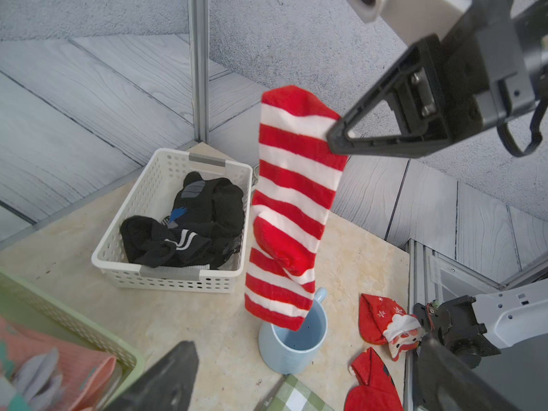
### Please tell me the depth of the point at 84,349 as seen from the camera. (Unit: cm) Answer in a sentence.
The camera is separated from the point at 84,349 by 32 centimetres.

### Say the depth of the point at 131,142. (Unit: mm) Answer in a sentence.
The depth of the point at 131,142 is 594 millimetres.

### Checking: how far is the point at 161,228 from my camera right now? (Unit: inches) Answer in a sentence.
The range from the camera to the point at 161,228 is 16 inches.

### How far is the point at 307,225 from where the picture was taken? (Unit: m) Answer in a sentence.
Measured from the camera, the point at 307,225 is 0.20 metres away.

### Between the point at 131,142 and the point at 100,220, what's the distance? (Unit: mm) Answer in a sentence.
The point at 131,142 and the point at 100,220 are 196 millimetres apart.

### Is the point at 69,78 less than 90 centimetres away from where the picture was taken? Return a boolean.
true

